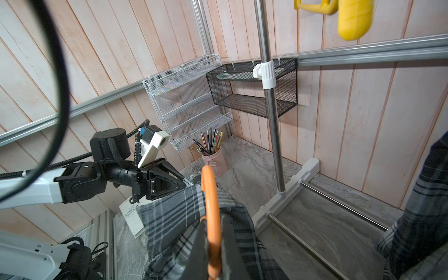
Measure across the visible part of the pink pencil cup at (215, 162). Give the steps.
Real size ≈ 10.6 cm
Edges: (212, 154), (220, 176)
Apparent size = √((220 - 212)² + (176 - 154)²) = 23 px
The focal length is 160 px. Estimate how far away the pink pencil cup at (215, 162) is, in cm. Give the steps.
Depth = focal length × real size / apparent size = 160 × 10.6 / 23 = 73.7 cm
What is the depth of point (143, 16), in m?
0.633
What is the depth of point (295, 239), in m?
0.419
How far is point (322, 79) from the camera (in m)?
0.454
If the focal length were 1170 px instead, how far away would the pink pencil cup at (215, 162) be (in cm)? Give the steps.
Depth = focal length × real size / apparent size = 1170 × 10.6 / 23 = 539.2 cm
